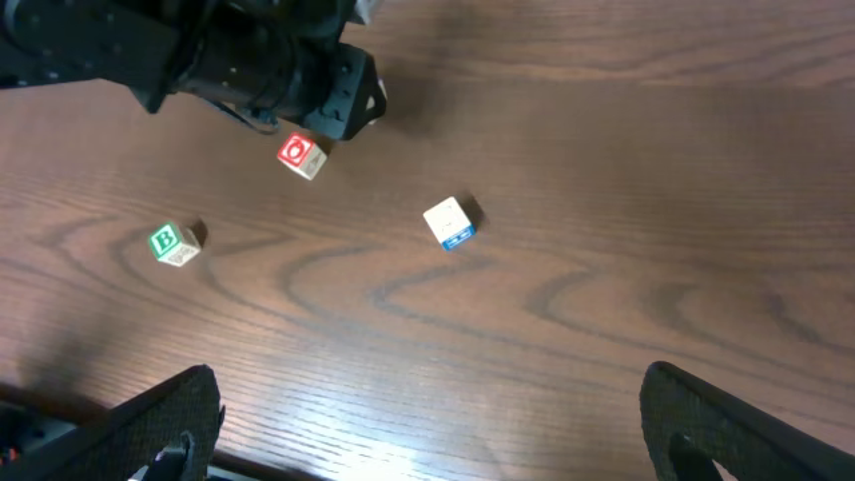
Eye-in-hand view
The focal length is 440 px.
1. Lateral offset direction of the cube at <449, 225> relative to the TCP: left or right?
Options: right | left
right
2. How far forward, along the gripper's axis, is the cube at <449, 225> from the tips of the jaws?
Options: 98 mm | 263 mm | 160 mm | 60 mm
263 mm
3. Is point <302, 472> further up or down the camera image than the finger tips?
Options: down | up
down
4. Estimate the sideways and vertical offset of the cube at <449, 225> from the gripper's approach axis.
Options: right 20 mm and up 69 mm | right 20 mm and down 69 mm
right 20 mm and down 69 mm
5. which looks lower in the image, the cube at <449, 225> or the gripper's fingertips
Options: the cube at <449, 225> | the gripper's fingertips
the gripper's fingertips
